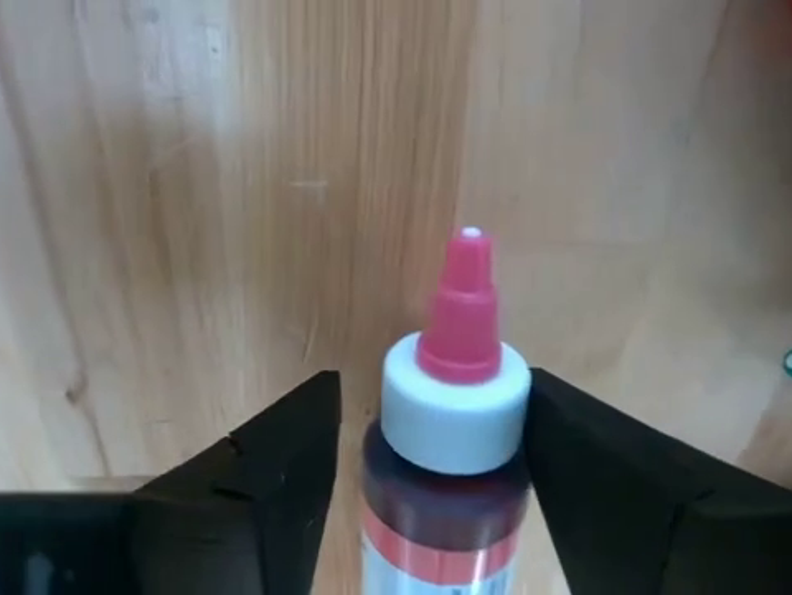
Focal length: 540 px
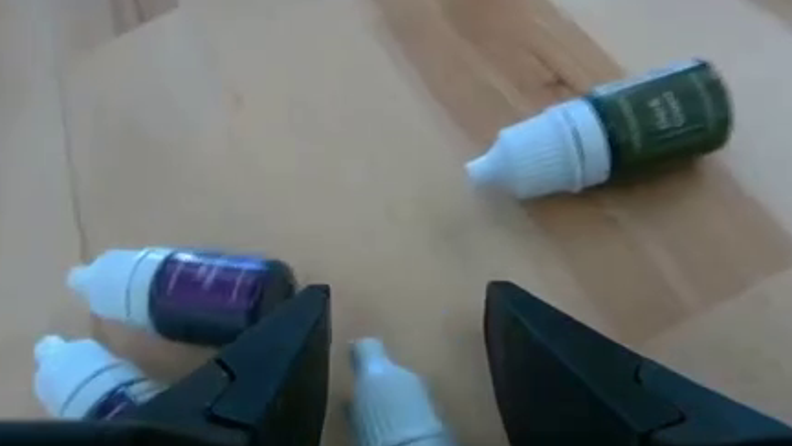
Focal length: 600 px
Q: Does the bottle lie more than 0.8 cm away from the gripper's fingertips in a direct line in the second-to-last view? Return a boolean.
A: true
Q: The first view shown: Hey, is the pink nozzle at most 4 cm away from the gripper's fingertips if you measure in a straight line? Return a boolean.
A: true
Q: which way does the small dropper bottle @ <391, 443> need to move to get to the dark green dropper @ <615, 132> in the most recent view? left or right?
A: right
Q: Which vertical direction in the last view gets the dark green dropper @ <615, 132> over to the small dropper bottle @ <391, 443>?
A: down
